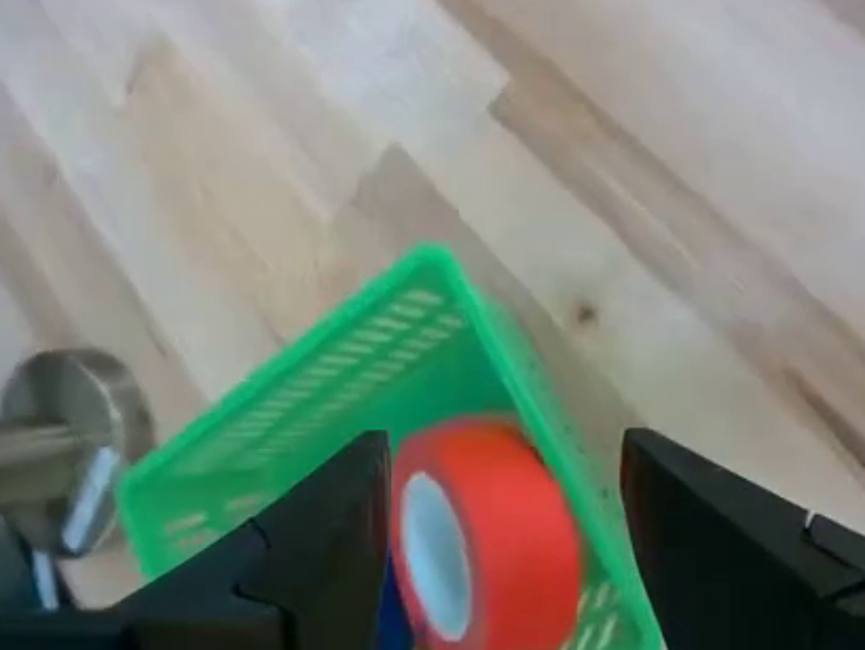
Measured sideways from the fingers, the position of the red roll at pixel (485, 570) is 0.4 cm left.
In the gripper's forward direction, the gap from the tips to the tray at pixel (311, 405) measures 11.1 cm.
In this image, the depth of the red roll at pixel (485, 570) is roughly 16.5 cm.
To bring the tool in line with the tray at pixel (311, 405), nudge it left.
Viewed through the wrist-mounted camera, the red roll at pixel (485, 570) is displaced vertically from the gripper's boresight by 5.1 cm down.
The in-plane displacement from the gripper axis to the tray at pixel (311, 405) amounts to 5.9 cm left and 4.0 cm down.
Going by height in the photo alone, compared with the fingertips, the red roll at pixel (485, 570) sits lower.
